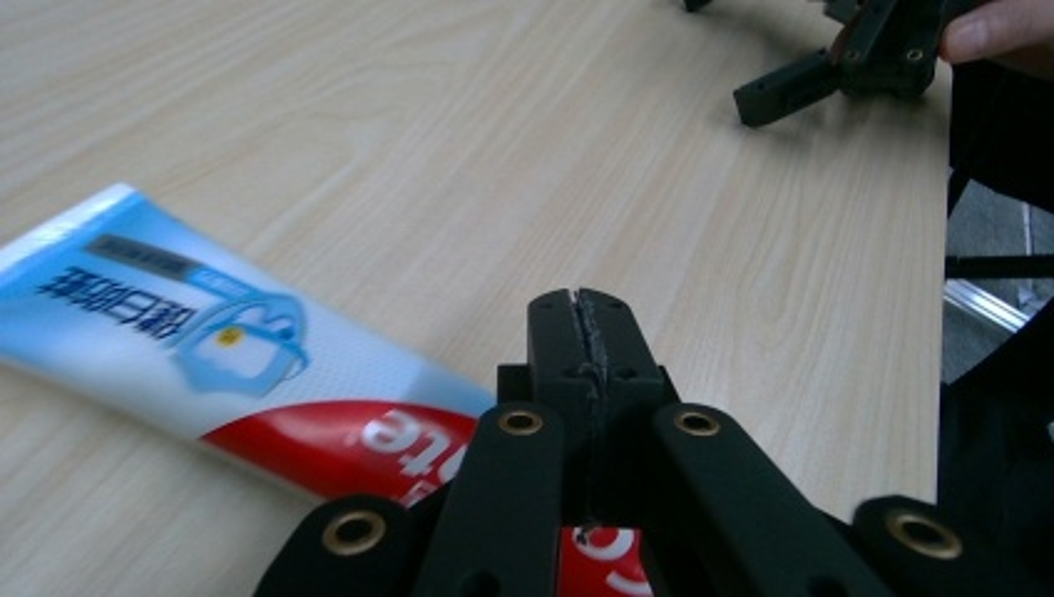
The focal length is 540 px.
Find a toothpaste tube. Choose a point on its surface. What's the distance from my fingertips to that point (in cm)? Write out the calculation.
Where the fingertips would meet: at (573, 334), depth ~ 11.4 cm
Toothpaste tube: at (147, 319), depth ~ 12.5 cm
Forward = object depth - fingertip depth = 12.5 - 11.4 = 1.1 cm
Right of the fingertips ~ -9.8 cm
Down from the fingertips ~ -0.3 cm
Distance = sqrt(forward**2 + right**2 + down**2) = sqrt(1.1**2 + (-9.8)**2 + (-0.3)**2) = 9.9 cm
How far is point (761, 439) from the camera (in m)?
0.173
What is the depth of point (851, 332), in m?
0.208
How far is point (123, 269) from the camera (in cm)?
13.6
